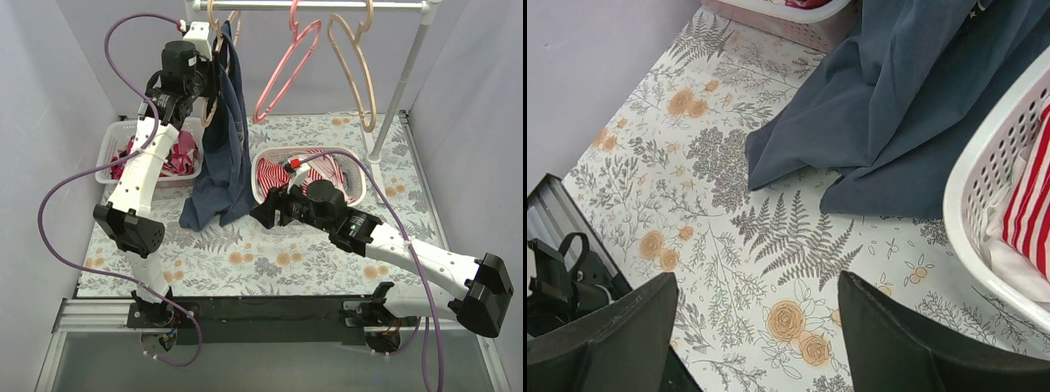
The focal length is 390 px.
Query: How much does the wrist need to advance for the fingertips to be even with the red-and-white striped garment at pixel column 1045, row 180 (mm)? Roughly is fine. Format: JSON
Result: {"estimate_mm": 121}
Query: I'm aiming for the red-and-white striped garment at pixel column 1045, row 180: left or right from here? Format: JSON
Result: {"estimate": "right"}
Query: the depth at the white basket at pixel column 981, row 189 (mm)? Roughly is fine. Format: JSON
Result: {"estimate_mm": 286}
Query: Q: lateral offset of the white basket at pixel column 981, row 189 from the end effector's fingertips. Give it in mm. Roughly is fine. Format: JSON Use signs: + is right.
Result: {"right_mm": 166}
